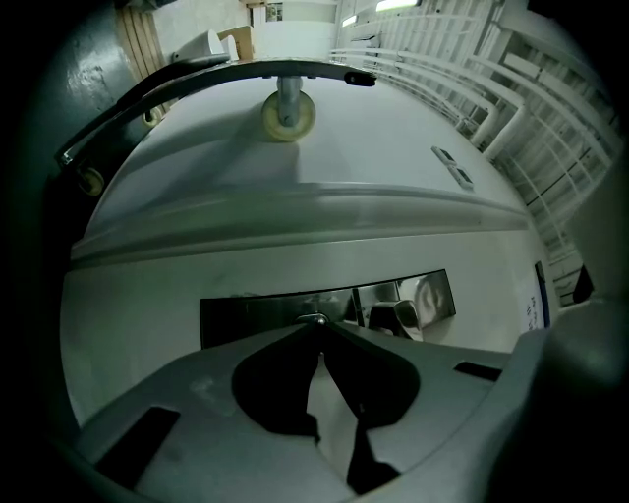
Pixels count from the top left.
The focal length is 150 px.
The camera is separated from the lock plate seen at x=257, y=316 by 13.5 cm.
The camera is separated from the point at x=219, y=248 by 17.4 cm.
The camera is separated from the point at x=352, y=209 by 21.6 cm.
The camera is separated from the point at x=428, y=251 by 19.2 cm.
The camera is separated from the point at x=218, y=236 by 18.0 cm.
